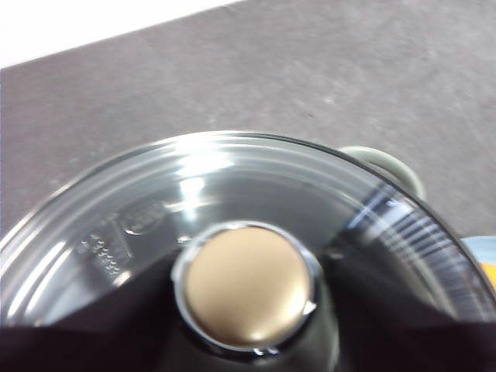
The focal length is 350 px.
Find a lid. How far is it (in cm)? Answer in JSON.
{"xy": [147, 207], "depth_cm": 21.3}
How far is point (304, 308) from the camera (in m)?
0.108
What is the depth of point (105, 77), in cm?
47.2
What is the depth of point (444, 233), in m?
0.194
